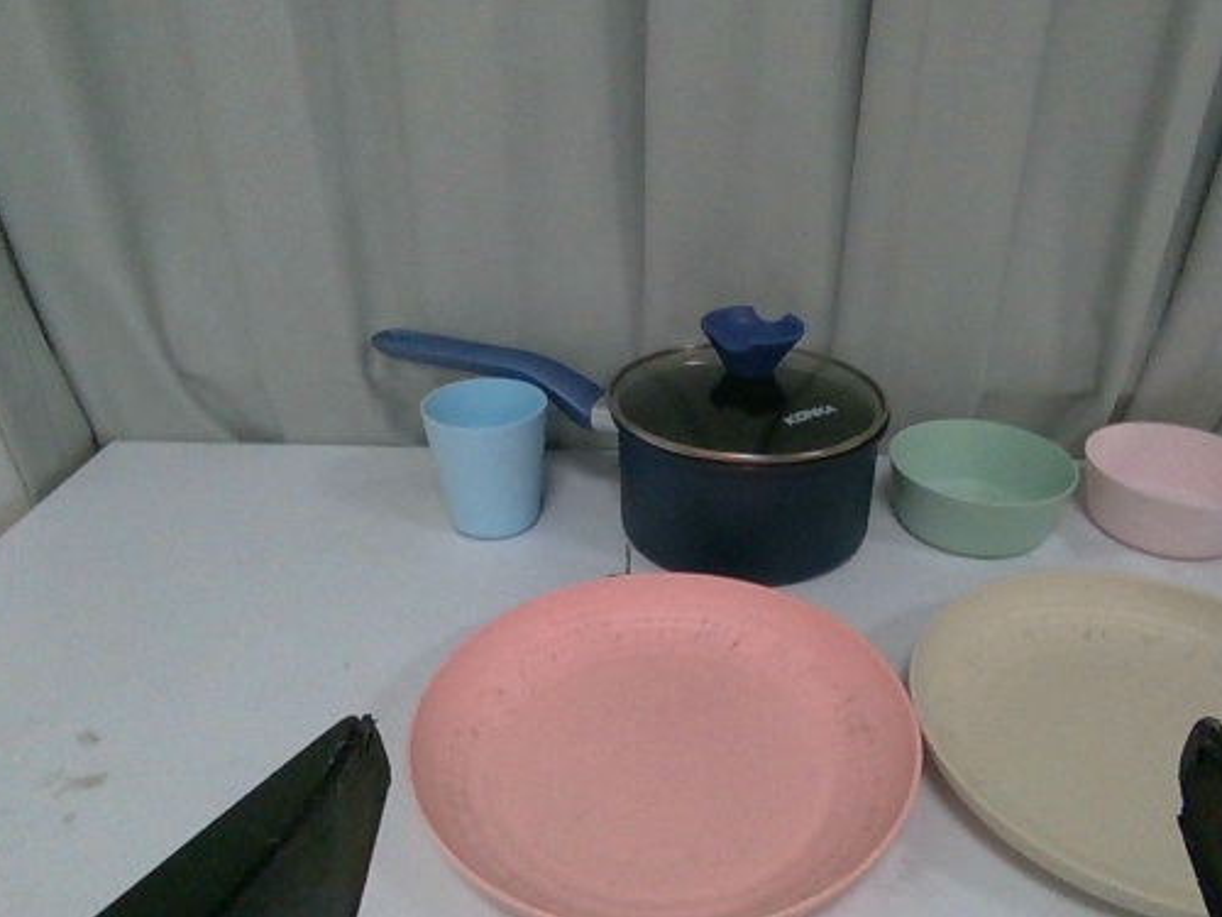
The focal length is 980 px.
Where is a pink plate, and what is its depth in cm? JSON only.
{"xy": [661, 761], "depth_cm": 45.3}
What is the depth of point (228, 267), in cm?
63.4
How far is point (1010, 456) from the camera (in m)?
0.668
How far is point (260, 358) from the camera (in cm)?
67.0
